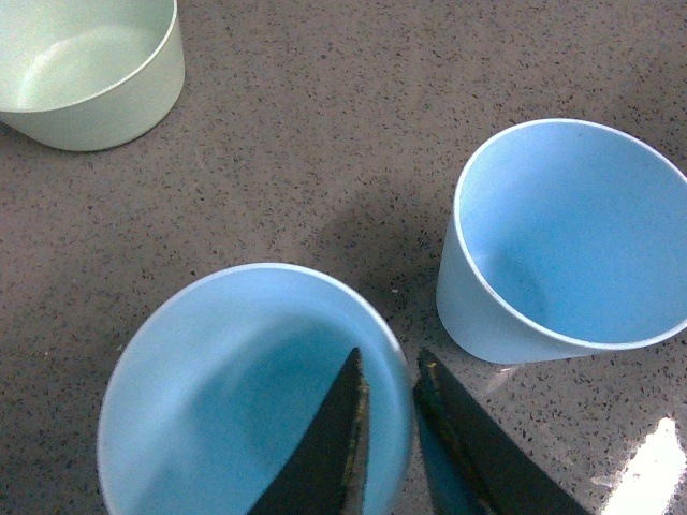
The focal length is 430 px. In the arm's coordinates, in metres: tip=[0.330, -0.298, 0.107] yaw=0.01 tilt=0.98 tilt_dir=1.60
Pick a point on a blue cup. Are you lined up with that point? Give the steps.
Blue cup: pixel (218, 386)
Going straight down, the gripper lands at: (380, 354)
Offset right in the picture ≈ -0.051 m
Offset up in the picture ≈ 0.001 m
Picture right, in the arm's axes = (cos(yaw), sin(yaw)) = (cos(0.01), sin(0.01)) = (1.000, 0.010)
Picture up, in the arm's axes = (-sin(yaw), cos(yaw)) = (-0.010, 1.000)
Move = offset right × picture right + offset up × picture up = -0.051 × (1.000, 0.010) + 0.001 × (-0.010, 1.000) = (-0.051, 0.000) m
Goal = tip + move = (0.330, -0.298) + (-0.051, 0.000) = (0.279, -0.298) m
Distance to move = √((-0.051)² + 0.000²) = 0.051 m
Lined up (within 0.02 m)? 0.051 ≥ 0.02, so no
